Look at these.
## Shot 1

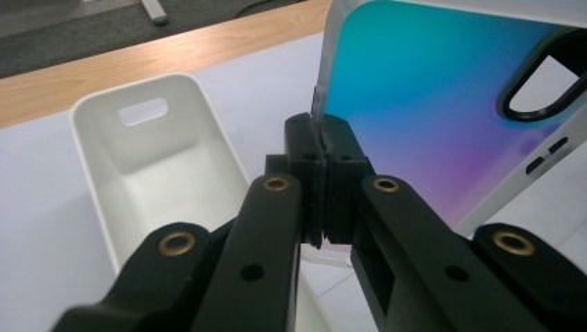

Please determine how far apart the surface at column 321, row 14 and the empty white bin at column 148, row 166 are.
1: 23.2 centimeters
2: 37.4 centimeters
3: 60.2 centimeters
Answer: 2
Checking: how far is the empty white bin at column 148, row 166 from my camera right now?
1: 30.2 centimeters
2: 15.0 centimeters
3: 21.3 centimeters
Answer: 1
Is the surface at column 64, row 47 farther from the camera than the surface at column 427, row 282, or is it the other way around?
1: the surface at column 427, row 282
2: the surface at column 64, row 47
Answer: 2
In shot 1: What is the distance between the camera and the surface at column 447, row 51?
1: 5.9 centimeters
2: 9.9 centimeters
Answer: 2
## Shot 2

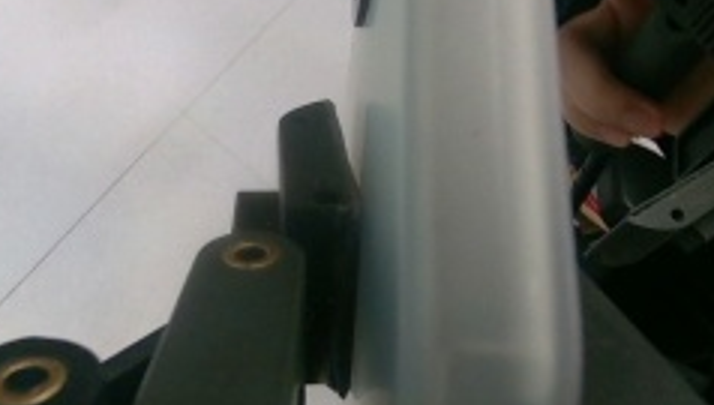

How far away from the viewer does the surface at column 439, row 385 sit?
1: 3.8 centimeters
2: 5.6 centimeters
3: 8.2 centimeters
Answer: 2
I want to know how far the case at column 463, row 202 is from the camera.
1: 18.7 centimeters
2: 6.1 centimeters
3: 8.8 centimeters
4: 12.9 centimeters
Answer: 2
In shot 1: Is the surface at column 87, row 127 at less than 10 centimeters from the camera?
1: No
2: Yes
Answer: 1
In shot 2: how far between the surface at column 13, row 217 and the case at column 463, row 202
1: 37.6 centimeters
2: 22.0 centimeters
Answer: 2
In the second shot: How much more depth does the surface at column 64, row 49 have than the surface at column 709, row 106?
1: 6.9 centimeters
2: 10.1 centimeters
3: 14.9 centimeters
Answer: 1
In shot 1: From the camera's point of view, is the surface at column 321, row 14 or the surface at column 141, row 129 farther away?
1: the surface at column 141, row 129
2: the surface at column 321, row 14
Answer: 2
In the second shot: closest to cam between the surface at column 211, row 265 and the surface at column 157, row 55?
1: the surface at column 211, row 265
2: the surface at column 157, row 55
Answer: 1
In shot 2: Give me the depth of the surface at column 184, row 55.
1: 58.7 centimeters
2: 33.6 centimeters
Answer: 2
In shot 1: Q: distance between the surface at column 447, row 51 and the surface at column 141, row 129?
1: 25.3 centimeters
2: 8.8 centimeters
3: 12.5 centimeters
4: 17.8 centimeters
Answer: 1
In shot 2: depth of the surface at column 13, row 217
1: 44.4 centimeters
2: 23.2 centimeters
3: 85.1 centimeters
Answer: 2
